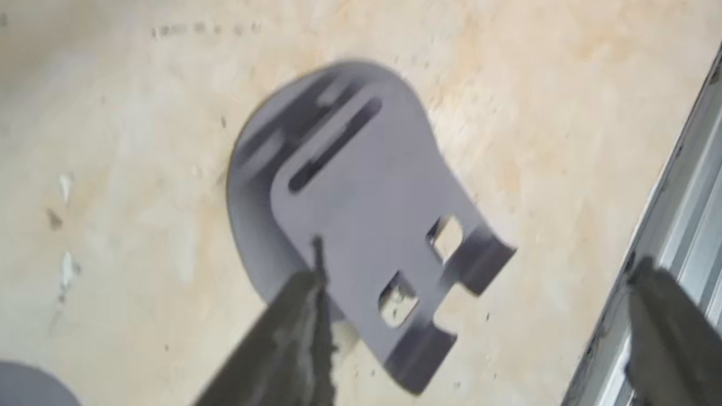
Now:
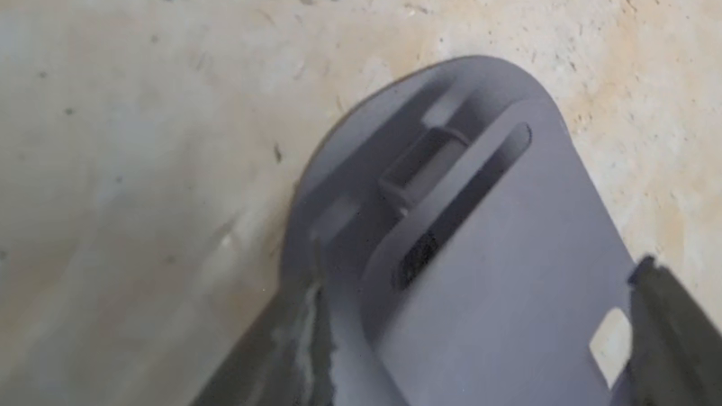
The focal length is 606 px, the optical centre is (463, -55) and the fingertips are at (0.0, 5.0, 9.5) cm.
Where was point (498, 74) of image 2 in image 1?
[367, 70]
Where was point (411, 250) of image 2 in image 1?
[300, 170]
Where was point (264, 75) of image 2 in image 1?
[213, 76]
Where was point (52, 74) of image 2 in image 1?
[94, 79]
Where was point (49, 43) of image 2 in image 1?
[92, 63]
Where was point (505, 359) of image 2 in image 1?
[365, 237]
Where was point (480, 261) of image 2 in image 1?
[347, 178]
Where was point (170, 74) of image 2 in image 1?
[158, 77]
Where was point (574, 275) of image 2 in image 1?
[416, 191]
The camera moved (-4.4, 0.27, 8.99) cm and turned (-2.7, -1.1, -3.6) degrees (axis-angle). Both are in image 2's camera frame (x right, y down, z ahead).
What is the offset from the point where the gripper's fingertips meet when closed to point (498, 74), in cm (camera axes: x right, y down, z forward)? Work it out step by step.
Same point in image 1: (367, 70)
Lens distortion: small
Corrected for the turn = (367, 70) rotated by (2.7, 1.1, 3.6) degrees = (373, 34)
Parallax in x = 373 - 498 = -125 px
Pixels from centre = 373 - 463 = -90 px
Depth = (focal length × move right - pixels from centre × move ahead) / parallax = (606 × (-4.4) - (-90) × 8.99) / (-125) = (-2666.4 - (-809.1)) / (-125) = -1857.3 / (-125) = 14.9 cm
Right of the camera ≈ 0.9 cm
Down from the camera ≈ 3.0 cm
Offset = (right, down, depth) - fingertips = (0.9, 3.0, 14.9) - (0.0, 5.0, 9.5) = (0.9, -2.0, 5.4) cm
Is that point where the fingertips would close? no
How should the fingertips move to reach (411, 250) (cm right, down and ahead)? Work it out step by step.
Same point in image 1: (300, 170)
Lens distortion: small
Corrected for the turn = (300, 170) rotated by (2.7, 1.1, 3.6) degrees = (302, 127)
Parallax in y = 127 - 250 = -123 px
Pixels from centre = 127 - (-55) = 182 px
Depth = (focal length × move down - pixels from centre × move ahead) / parallax = (606 × 0.27 - 182 × 8.99) / (-123) = (163.62 - 1636.18) / (-123) = -1472.56 / (-123) = 12.0 cm
Right of the camera ≈ -1.0 cm
Down from the camera ≈ 5.6 cm
Offset = (right, down, depth) - fingertips = (-1.0, 5.6, 12.0) - (0.0, 5.0, 9.5) = (-1.0, 0.6, 2.5) cm
Is that point where the fingertips would close? no
